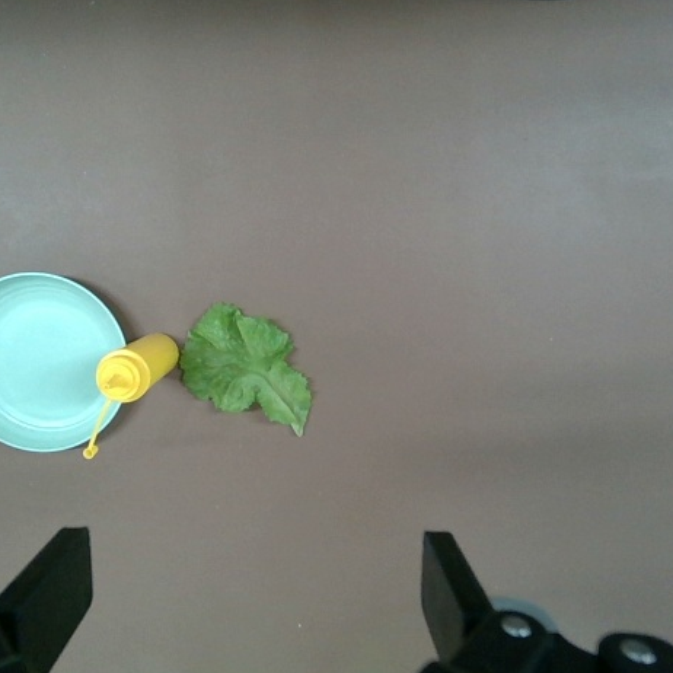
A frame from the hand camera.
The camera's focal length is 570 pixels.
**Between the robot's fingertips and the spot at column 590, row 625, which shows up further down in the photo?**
In the photo, the spot at column 590, row 625 appears further down.

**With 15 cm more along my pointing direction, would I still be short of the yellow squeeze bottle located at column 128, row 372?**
Yes

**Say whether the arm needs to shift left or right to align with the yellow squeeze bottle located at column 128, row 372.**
To center on the yellow squeeze bottle located at column 128, row 372, the arm must translate left.

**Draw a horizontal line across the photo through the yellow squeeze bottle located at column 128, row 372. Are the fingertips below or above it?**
In the photo, the fingertips are below the yellow squeeze bottle located at column 128, row 372.

